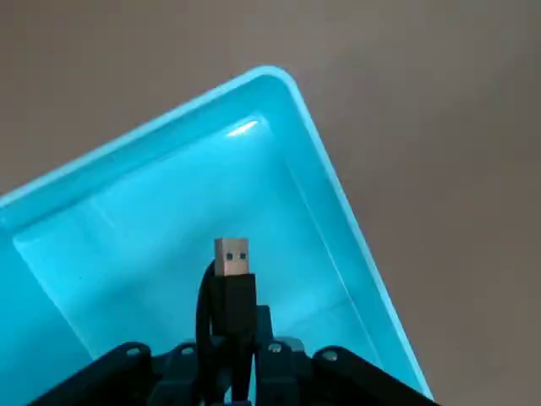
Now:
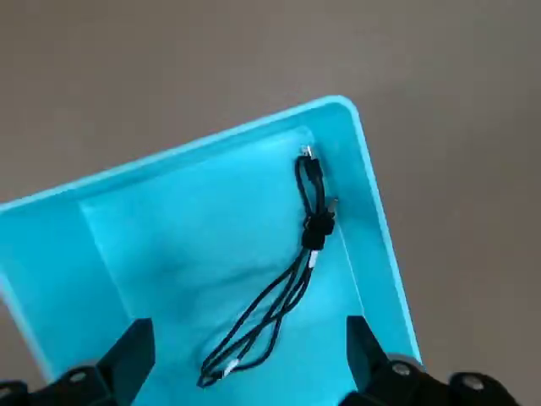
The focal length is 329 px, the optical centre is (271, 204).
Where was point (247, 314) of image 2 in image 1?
hidden
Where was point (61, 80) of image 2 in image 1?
out of view
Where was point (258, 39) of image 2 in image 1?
[184, 16]
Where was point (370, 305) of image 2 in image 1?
[362, 309]
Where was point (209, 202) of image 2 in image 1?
[160, 217]
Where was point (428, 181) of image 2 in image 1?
[412, 156]
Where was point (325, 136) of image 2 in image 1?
[275, 122]
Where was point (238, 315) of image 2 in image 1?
hidden
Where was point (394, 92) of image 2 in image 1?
[357, 57]
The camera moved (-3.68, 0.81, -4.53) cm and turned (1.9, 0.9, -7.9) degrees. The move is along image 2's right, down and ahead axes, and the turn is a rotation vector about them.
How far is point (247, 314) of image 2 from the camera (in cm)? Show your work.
Same point in image 1: hidden, so can't triangulate
Estimated depth ≈ 32.2 cm
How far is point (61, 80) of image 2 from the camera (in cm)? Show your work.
Same point in image 1: out of view, so can't triangulate
Estimated depth ≈ 28.4 cm
